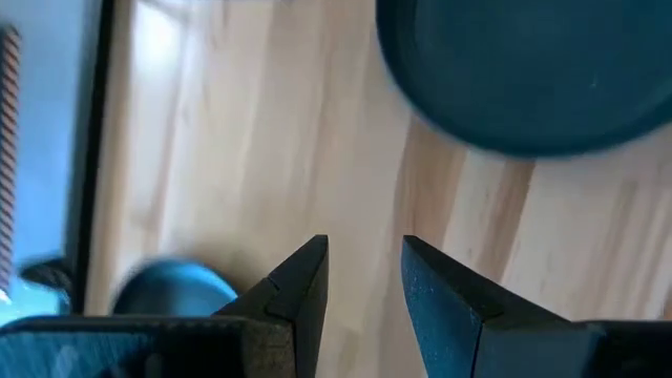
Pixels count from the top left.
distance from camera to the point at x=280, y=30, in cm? Estimated at 28.5 cm.
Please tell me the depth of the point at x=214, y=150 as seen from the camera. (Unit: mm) Looks like 316 mm.
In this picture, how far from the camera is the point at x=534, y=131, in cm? Estimated at 20.9 cm.
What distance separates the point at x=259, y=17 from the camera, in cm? That's 29.1 cm.
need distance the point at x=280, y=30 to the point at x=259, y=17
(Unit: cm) It comes to 2.5 cm.
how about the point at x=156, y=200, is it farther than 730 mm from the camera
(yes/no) no
